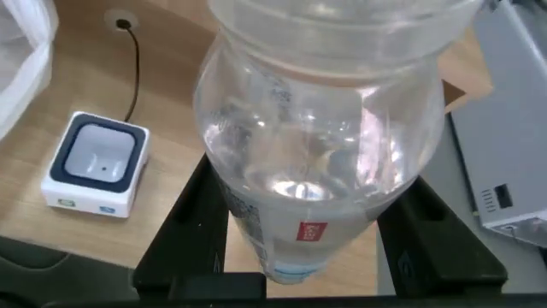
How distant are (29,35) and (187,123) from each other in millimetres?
268

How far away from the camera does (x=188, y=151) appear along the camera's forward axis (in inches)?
18.69

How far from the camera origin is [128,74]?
0.48 metres

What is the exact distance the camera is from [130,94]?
18.49 inches

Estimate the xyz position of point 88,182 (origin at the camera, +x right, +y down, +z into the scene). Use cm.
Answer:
(-23.2, 3.8, 35.1)

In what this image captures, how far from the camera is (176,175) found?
0.45 metres

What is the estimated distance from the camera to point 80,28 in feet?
1.57

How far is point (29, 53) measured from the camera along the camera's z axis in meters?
0.42

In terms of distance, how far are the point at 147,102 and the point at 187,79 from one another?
0.313 feet

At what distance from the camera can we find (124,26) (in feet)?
1.70

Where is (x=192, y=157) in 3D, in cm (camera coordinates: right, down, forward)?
(-13.4, 0.9, 47.3)

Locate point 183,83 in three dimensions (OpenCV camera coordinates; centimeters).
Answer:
(-16.8, -13.1, 52.8)

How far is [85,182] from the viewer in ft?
1.15

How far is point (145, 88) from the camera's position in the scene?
0.49 meters
